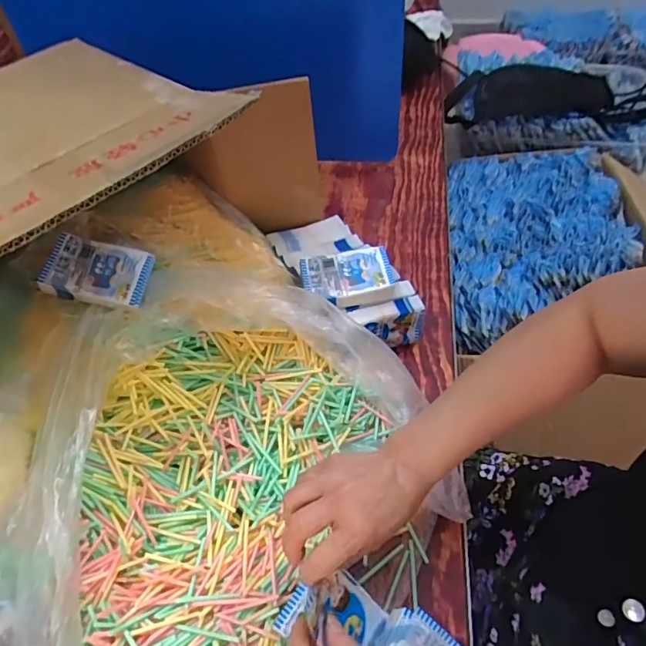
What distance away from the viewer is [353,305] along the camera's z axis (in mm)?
577

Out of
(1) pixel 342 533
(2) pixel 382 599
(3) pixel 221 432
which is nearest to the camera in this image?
(1) pixel 342 533

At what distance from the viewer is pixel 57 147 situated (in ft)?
1.56

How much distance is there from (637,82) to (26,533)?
1.48 meters

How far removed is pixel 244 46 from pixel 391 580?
835 mm

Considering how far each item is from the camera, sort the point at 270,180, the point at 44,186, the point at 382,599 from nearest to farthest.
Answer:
the point at 44,186 → the point at 382,599 → the point at 270,180

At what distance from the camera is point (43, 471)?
1.393 ft

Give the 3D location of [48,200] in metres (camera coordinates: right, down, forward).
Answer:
(-0.223, -0.099, 0.398)

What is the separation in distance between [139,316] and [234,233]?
159 millimetres

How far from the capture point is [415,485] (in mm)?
391

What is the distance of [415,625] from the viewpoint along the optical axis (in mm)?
406

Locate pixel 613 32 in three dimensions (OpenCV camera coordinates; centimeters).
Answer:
(122.3, -122.3, 206.9)

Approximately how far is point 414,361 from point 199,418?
267 millimetres

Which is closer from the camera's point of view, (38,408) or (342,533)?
(342,533)

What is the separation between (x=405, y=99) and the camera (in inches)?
40.38

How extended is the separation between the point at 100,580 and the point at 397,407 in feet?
1.04

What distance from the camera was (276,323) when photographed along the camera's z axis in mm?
560

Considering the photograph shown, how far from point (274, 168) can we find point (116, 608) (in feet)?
1.67

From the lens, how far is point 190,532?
49.1cm

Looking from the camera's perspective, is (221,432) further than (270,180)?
No

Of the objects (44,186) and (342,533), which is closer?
(342,533)

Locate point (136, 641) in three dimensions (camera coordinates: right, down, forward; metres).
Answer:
(-0.160, 0.273, 0.421)

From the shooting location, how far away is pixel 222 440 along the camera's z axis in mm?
527
